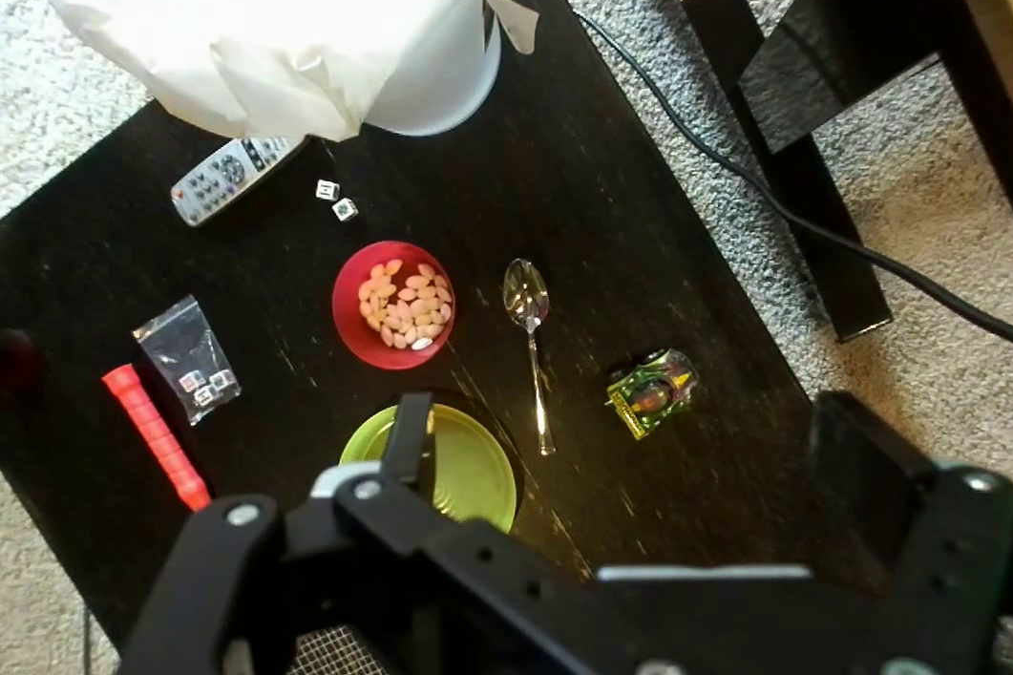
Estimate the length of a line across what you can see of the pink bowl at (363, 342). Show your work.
Real size ≈ 13.1 cm
Edges: (393, 241), (393, 369)
Size in pixels = 369 - 241 = 128 px
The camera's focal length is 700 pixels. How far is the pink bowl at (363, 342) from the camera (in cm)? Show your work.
Depth = focal length · real size / size in pixels = 700 · 13.1 / 128 = 71.6 cm
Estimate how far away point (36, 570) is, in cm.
137.9
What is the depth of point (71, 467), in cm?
81.1
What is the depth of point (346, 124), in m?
0.412
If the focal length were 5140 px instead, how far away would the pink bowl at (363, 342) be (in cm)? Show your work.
Depth = focal length · real size / size in pixels = 5140 · 13.1 / 128 = 526.0 cm
